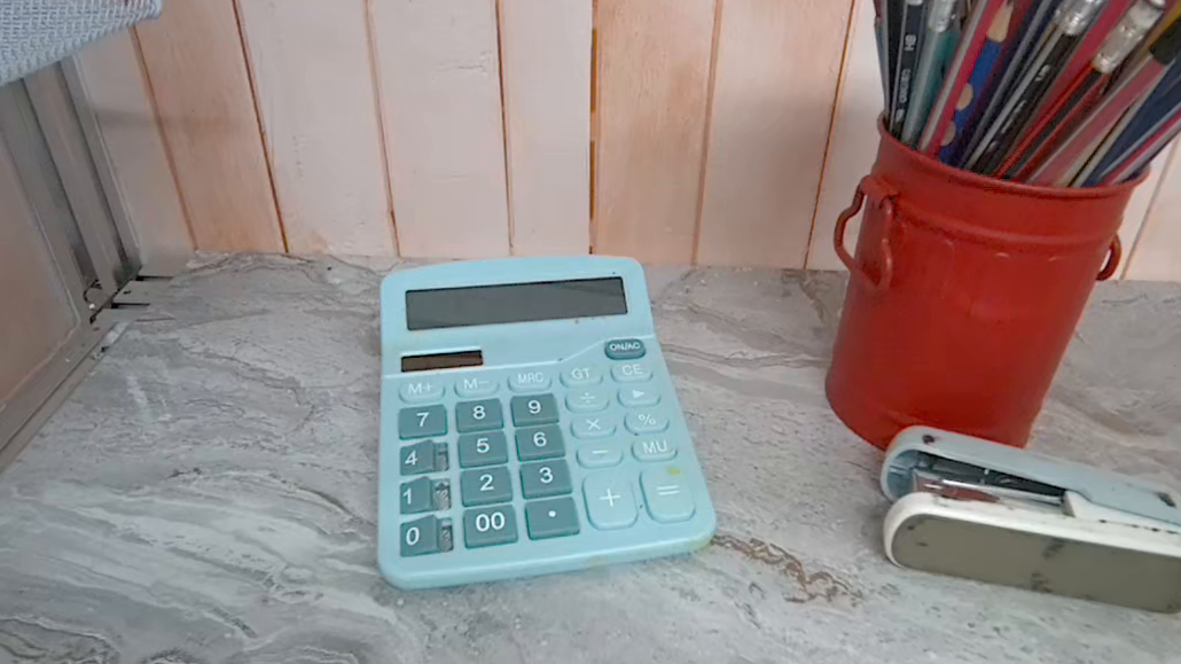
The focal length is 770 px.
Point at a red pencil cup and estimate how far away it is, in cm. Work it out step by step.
Pixel: (977, 267)
Opposite edges: (848, 280), (1075, 328)
Size in the image = √((1075 - 848)² + (328 - 280)²) = 232 px
Real size ≈ 8.4 cm
Depth = focal length × real size / size in the image = 770 × 8.4 / 232 = 27.9 cm
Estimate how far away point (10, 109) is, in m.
0.369
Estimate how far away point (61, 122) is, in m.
0.385
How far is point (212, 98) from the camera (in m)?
0.404
